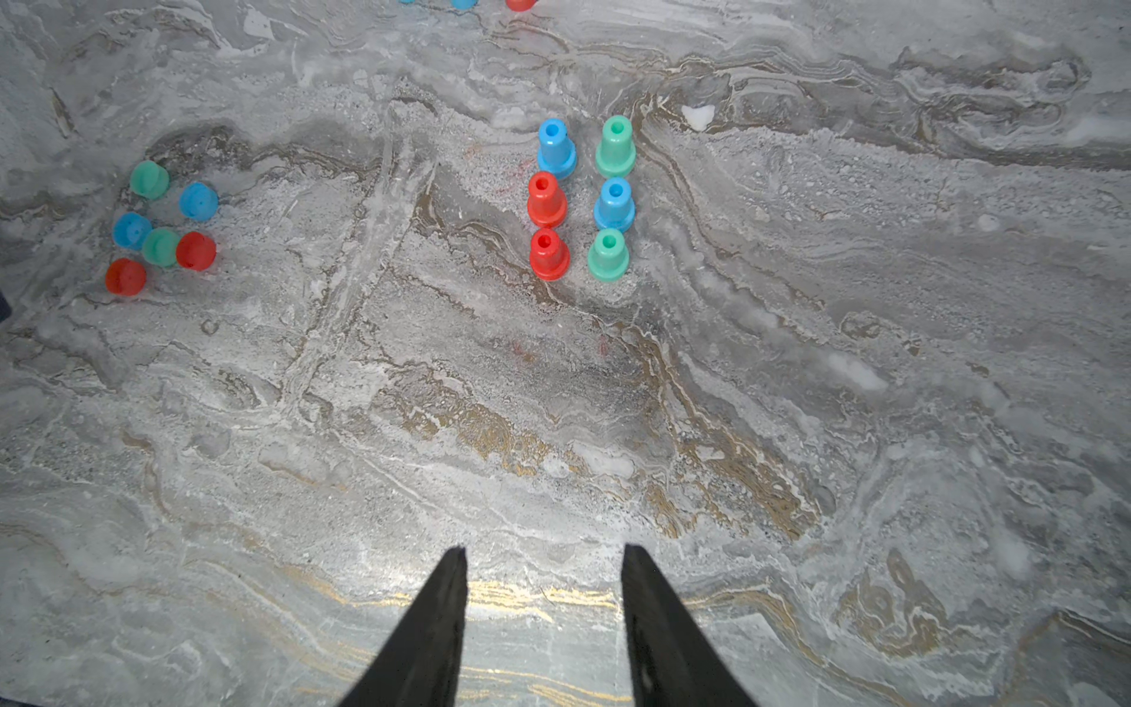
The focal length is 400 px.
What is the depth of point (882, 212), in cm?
24.3
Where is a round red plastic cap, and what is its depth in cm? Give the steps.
Location: (548, 246)
Edges: (550, 229), (550, 280)
Size in the image = 280 - 229 = 51 px
Actual size ≈ 3.3 cm
Depth = focal length · actual size / size in the image = 400 · 3.3 / 51 = 25.9 cm
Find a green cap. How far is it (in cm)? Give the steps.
Location: (607, 251)
Edges: (608, 228), (608, 281)
Size in the image = 281 - 228 = 53 px
Actual size ≈ 3.2 cm
Depth = focal length · actual size / size in the image = 400 · 3.2 / 53 = 24.2 cm
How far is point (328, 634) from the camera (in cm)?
24.8
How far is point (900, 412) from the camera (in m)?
0.226
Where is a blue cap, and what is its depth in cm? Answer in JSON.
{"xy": [198, 197], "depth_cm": 29.6}
